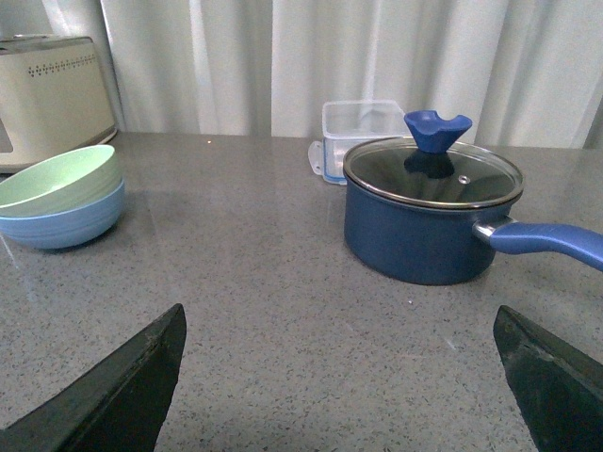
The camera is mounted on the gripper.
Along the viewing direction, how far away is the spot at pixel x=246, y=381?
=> It's roughly 25.7 centimetres from the lens.
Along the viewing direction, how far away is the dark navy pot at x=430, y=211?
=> It's roughly 29.8 centimetres from the lens.
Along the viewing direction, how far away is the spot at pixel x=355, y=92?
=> It's roughly 69.7 centimetres from the lens.
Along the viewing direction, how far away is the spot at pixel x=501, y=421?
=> It's roughly 23.1 centimetres from the lens.
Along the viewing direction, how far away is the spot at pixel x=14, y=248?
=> It's roughly 40.3 centimetres from the lens.
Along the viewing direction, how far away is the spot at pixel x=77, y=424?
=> It's roughly 6.0 centimetres from the lens.
